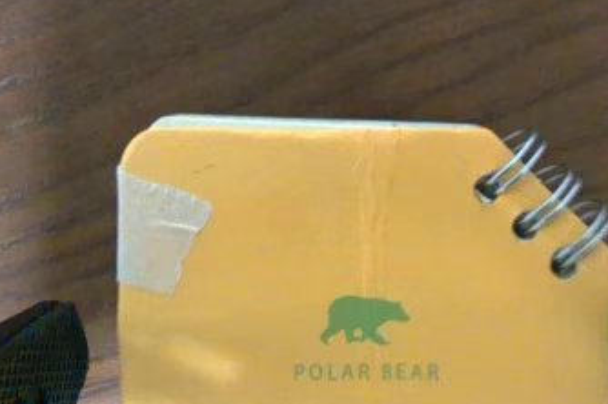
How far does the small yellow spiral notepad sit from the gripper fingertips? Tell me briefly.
5 mm in a straight line.
